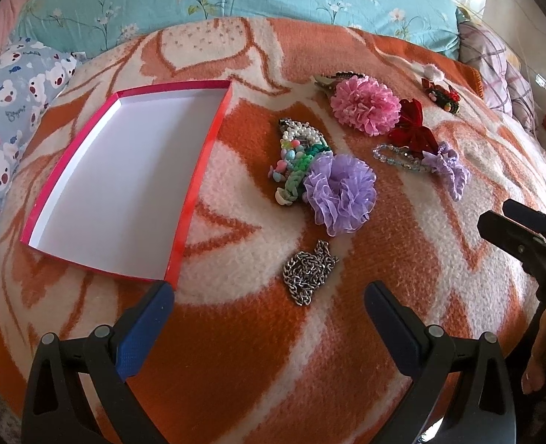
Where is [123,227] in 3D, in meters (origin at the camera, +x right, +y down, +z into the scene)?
(-0.142, 0.006, 0.185)

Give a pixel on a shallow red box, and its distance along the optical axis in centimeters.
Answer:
(206, 151), 21.4 centimeters

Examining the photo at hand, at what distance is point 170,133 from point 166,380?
26.6 cm

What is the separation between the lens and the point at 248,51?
1.211ft

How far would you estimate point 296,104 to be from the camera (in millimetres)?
320

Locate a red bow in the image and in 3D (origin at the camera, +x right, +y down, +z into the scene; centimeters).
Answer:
[413,127], at (19.4, -12.8, 25.2)

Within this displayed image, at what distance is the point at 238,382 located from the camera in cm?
13.1

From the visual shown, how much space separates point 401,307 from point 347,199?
0.393 ft

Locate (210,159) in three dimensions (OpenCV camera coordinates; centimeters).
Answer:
(-6.9, -6.9, 23.9)

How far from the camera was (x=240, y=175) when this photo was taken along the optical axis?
232 mm

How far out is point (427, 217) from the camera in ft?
0.61

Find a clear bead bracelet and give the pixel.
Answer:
(395,157)

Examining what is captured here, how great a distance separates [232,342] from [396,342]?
0.378 ft

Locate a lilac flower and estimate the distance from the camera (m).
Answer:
(341, 194), 0.187 m

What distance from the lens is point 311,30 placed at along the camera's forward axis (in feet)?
1.26

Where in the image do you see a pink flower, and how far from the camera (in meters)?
(365, 105), 0.253 meters

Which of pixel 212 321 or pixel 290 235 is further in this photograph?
pixel 290 235

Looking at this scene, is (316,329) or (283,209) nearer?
(316,329)

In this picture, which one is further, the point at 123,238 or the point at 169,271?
the point at 123,238

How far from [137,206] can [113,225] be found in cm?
3.2

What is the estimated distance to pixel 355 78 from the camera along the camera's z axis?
24.8cm

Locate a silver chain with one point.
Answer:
(309, 270)

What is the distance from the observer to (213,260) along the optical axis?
0.18 m
